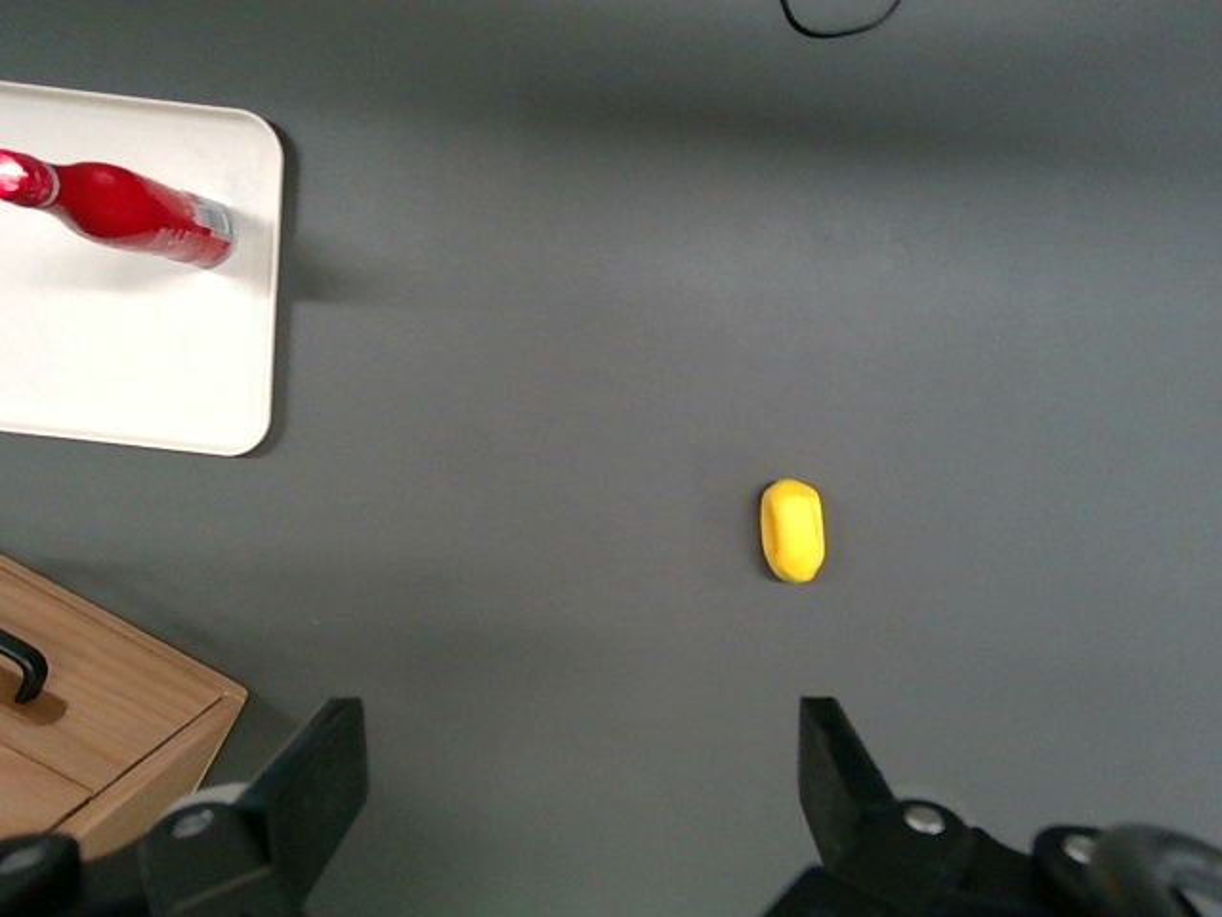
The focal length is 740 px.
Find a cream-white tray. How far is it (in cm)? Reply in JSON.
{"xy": [113, 363], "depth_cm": 58.7}
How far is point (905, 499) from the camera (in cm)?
60.7
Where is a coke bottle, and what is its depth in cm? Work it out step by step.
Position in the image: (117, 209)
Opposite edges: (101, 244), (126, 169)
Size in pixels = √((126 − 101)² + (244 − 169)²) = 79 px
Real size ≈ 4.9 cm
Distance = focal length × real size / size in pixels = 740 × 4.9 / 79 = 45.9 cm
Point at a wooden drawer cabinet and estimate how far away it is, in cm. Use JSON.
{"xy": [96, 736], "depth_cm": 49.5}
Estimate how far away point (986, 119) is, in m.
0.569
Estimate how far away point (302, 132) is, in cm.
56.6
